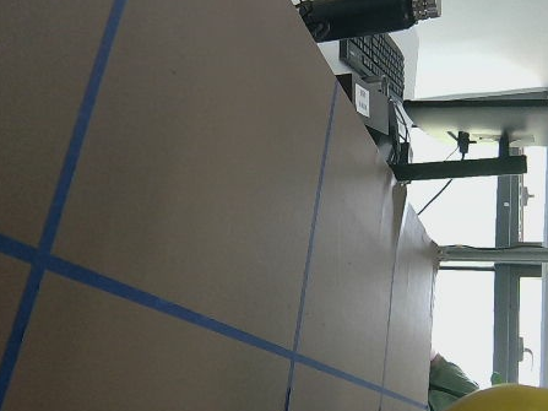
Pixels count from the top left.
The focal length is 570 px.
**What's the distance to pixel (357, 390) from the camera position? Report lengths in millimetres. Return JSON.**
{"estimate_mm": 888}

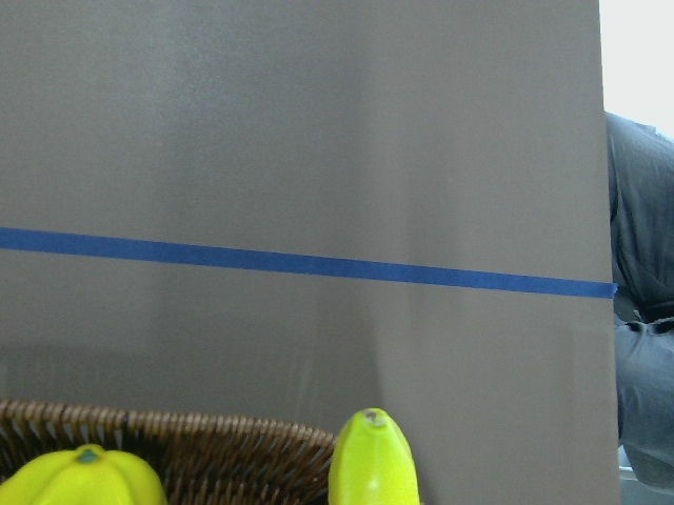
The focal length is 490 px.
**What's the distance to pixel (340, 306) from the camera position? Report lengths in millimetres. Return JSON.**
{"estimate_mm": 263}

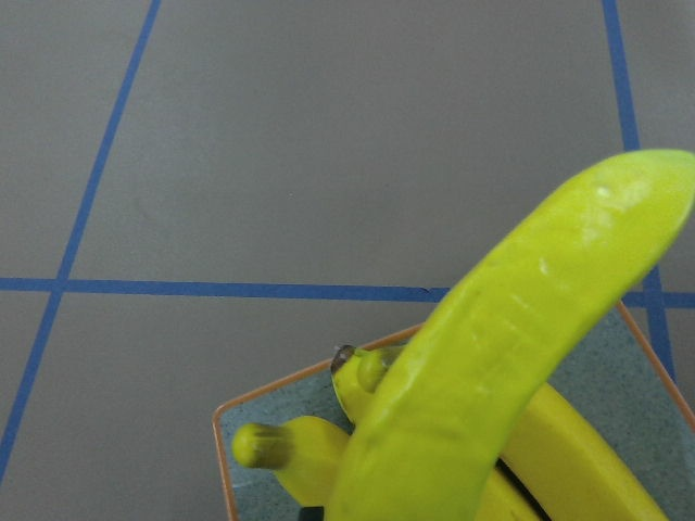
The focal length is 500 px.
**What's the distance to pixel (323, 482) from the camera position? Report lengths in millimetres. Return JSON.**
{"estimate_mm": 206}

